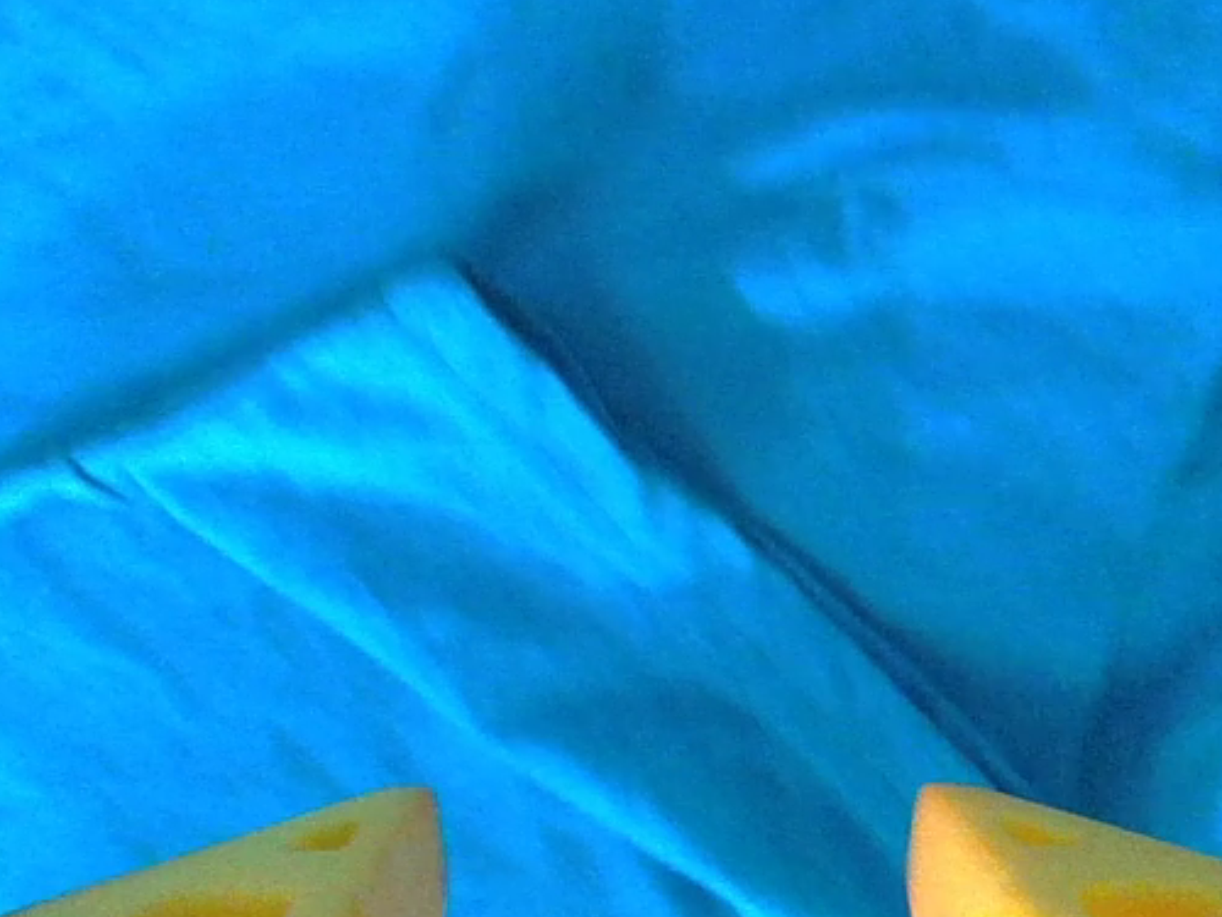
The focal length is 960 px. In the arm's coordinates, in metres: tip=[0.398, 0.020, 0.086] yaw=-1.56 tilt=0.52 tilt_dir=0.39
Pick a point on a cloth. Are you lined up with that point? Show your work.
Cloth: pixel (609, 372)
Where the gripper would land: (759, 690)
Error right in the image ~ -0.026 m
Error up in the image ~ 0.055 m
Image right, in the arm's axes = (cos(yaw), sin(yaw)) = (cos(-1.56), sin(-1.56)) = (0.011, -1.000)
Image up, in the arm's axes = (-sin(yaw), cos(yaw)) = (1.000, 0.011)
Move = error right * image right + error up * image up = -0.026 * (0.011, -1.000) + 0.055 * (1.000, 0.011) = (0.055, 0.027) m
Target = tip + move = (0.398, 0.020) + (0.055, 0.027) = (0.453, 0.047) m
Distance to move = sqrt(0.055**2 + 0.027**2) = 0.061 m
Lined up (within 0.02 m)? 0.061 >= 0.02, so no
